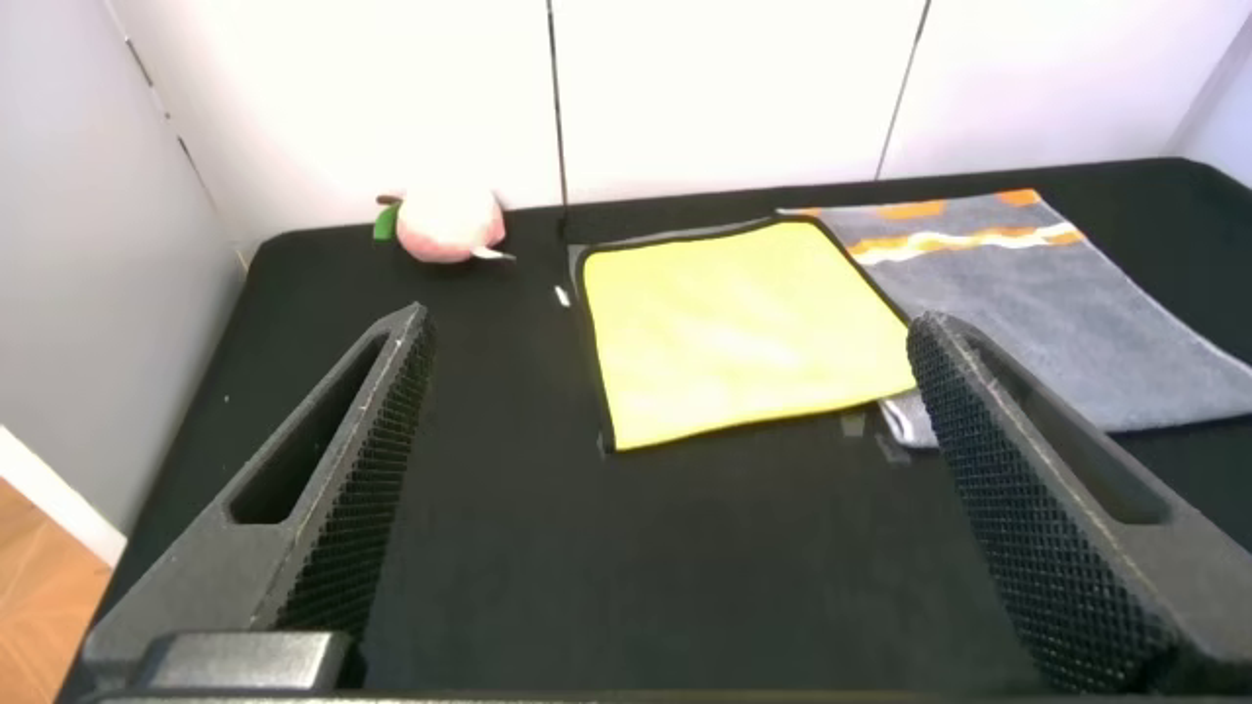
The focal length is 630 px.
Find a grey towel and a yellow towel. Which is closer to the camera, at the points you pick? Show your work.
Grey towel: pixel (981, 257), depth: about 67.4 cm
Yellow towel: pixel (750, 335), depth: about 59.2 cm
Compare the depths: 59.2 < 67.4
Answer: yellow towel
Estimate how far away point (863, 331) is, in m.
0.585
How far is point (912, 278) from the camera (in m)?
0.652
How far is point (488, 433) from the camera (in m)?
0.522
